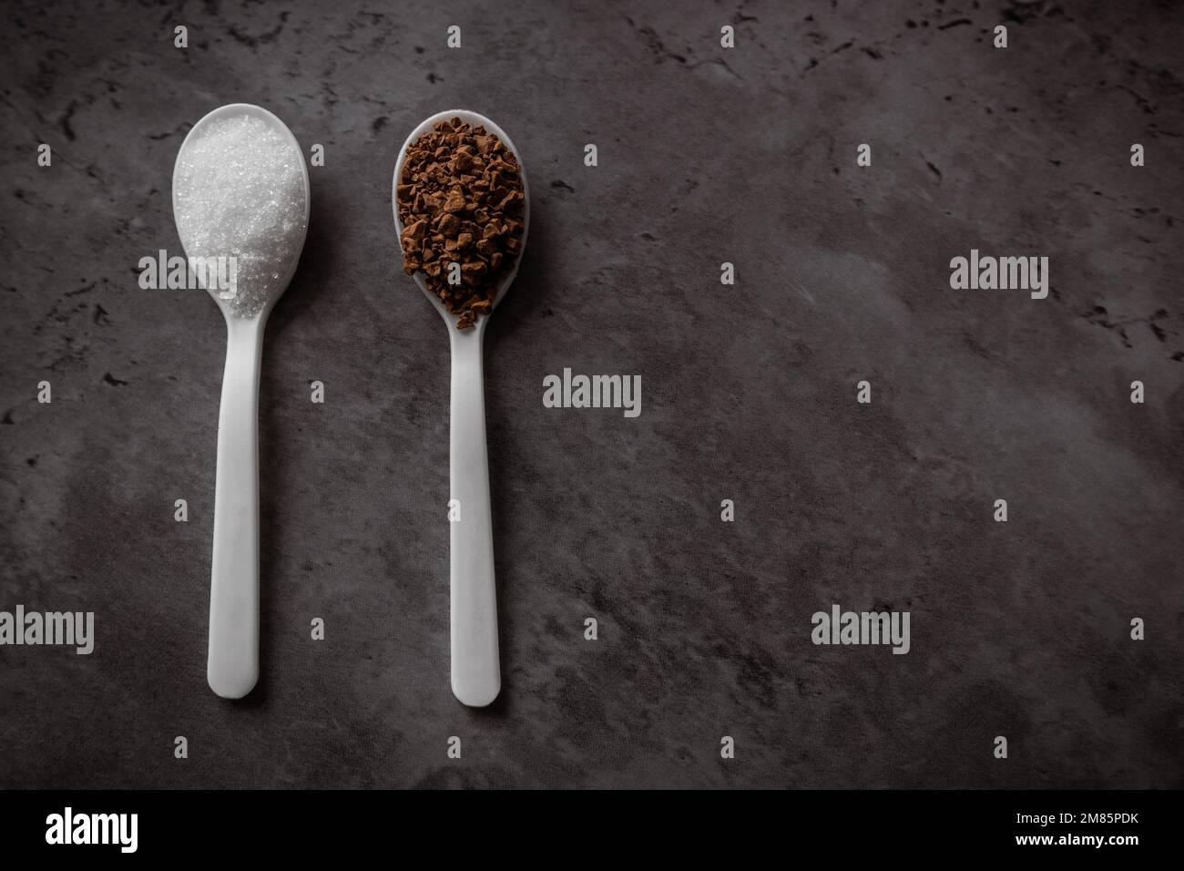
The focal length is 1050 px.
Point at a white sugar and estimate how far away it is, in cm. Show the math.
Pixel: (241, 205)
Opposite edges: (228, 117), (259, 312)
Span in pixels = sqrt((259 - 228)**2 + (312 - 117)**2) = 197 px
True span ~ 4.4 cm
Depth = focal length * true span / span in pixels = 1050 * 4.4 / 197 = 23.5 cm
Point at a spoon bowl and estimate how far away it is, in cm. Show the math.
Pixel: (525, 204)
Opposite edges: (453, 109), (476, 330)
Span in pixels = sqrt((476 - 453)**2 + (330 - 109)**2) = 222 px
True span ~ 5.0 cm
Depth = focal length * true span / span in pixels = 1050 * 5.0 / 222 = 23.6 cm
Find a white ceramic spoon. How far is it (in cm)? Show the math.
Pixel: (472, 469)
Opposite edges: (462, 109), (476, 706)
Span in pixels = sqrt((476 - 462)**2 + (706 - 109)**2) = 597 px
True span ~ 13.2 cm
Depth = focal length * true span / span in pixels = 1050 * 13.2 / 597 = 23.2 cm
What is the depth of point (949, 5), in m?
0.24
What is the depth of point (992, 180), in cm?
24.3
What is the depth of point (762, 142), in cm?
24.2
